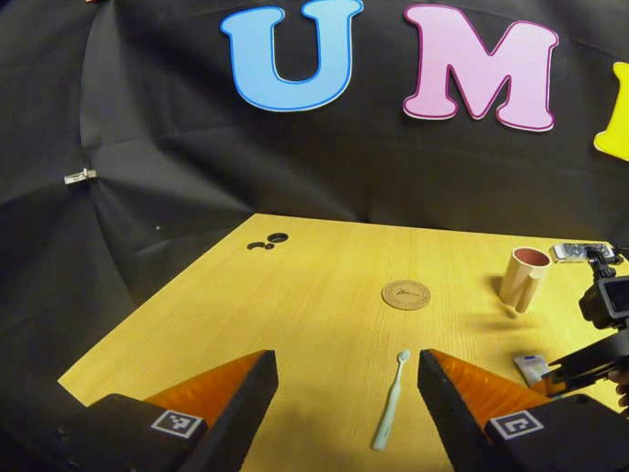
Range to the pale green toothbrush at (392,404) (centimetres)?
I'd estimate 27.8 cm.
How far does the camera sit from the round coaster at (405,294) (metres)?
Close to 0.488 m.
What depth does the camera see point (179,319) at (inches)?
The camera is 17.0 in from point (179,319).
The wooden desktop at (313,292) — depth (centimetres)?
It's roughly 51.4 cm from the lens.
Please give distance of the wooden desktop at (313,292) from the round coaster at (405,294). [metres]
Close to 0.163 m.
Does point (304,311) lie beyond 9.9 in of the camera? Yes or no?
Yes
